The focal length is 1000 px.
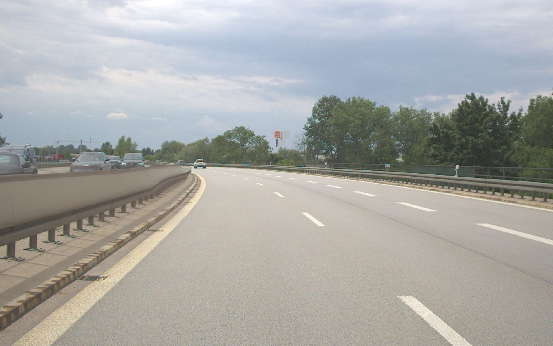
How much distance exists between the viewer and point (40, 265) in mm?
12254

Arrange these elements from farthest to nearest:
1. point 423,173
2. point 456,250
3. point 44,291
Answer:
point 423,173, point 456,250, point 44,291

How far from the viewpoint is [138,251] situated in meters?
16.1

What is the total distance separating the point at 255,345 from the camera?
26.5 feet

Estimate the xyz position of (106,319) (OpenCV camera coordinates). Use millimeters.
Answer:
(-1569, 1340, 9263)

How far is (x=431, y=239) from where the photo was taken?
1848 cm

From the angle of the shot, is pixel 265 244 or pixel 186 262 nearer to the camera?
pixel 186 262

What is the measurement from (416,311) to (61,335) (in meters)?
3.45

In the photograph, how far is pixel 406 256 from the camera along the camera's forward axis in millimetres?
15259

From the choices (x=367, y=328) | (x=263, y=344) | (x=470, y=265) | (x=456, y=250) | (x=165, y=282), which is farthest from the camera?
(x=456, y=250)

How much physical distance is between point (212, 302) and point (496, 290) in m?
3.31

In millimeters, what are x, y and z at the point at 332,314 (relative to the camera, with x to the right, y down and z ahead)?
(534, 1338, 9536)

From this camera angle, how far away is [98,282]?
1200 centimetres

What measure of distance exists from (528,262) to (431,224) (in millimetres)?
8263

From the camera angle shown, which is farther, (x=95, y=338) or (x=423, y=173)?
(x=423, y=173)

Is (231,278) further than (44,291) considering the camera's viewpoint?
Yes

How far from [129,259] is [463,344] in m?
7.62

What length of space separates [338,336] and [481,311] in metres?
2.06

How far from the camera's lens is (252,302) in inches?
406

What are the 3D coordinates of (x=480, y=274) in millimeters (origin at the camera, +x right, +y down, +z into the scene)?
(2644, 1303, 13001)

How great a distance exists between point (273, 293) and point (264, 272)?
199cm

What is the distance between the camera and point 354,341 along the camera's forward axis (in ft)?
26.8

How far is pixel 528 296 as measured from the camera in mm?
10866
